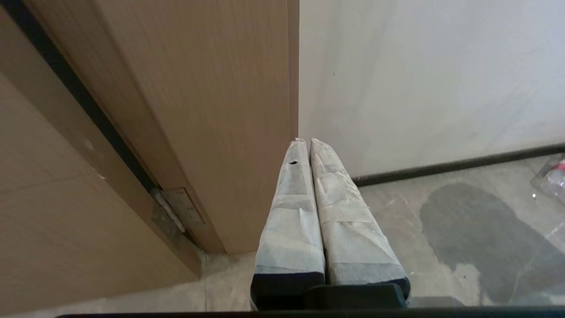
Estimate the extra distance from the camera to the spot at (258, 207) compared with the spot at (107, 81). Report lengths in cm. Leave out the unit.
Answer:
26.1
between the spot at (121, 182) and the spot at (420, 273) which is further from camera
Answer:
spot at (420, 273)
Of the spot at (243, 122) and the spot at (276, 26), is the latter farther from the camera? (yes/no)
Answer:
No
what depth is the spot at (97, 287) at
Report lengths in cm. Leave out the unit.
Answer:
66.1
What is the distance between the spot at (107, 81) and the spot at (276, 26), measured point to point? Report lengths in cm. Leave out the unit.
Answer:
21.3
